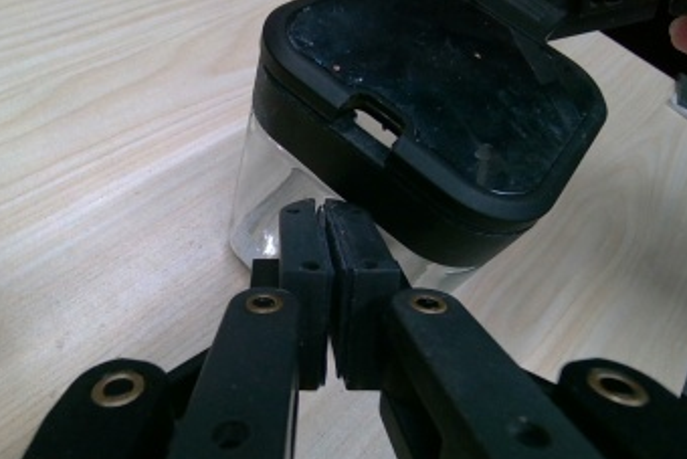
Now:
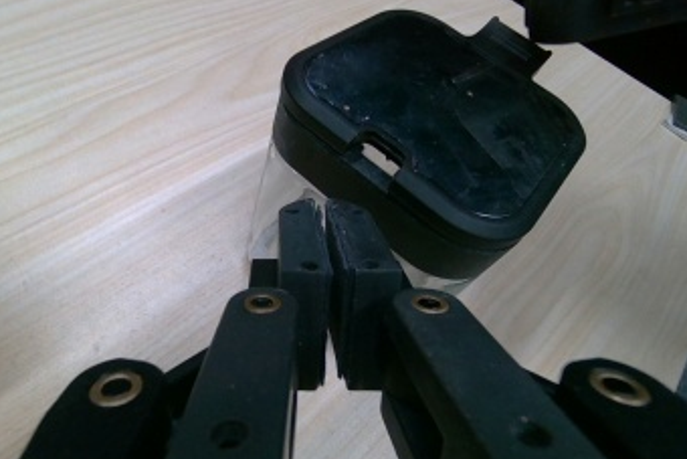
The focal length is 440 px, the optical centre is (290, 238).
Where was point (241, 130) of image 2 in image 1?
[224, 106]
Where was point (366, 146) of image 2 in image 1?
[360, 113]
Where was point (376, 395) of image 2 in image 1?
[373, 395]
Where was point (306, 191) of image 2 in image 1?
[294, 171]
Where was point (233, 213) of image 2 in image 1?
[214, 195]
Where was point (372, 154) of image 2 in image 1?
[367, 123]
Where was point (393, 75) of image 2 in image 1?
[390, 33]
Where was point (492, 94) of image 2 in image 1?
[502, 56]
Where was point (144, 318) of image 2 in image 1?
[115, 311]
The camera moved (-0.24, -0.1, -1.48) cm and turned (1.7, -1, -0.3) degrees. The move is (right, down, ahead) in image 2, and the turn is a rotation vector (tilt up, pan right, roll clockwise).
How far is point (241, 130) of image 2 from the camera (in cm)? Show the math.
In image 1: (224, 106)
Lens distortion: small
Corrected for the turn = (224, 106) rotated by (-1.7, 1, 0.3) degrees = (233, 120)
Shift in y = 120 - 130 = -10 px
Pixels from centre = 120 - 238 = -118 px
Depth = (focal length * move down - pixels from centre * move ahead) / shift = (440 * (-0.1) - (-118) * (-1.48)) / (-10) = (-44 - 174.64) / (-10) = -218.64 / (-10) = 21.9 cm
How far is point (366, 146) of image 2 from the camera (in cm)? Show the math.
In image 1: (360, 113)
Lens distortion: small
Corrected for the turn = (360, 113) rotated by (-1.7, 1, 0.3) degrees = (368, 127)
Shift in y = 127 - 146 = -19 px
Pixels from centre = 127 - 238 = -111 px
Depth = (focal length * move down - pixels from centre * move ahead) / shift = (440 * (-0.1) - (-111) * (-1.48)) / (-19) = (-44 - 164.28) / (-19) = -208.28 / (-19) = 11.0 cm
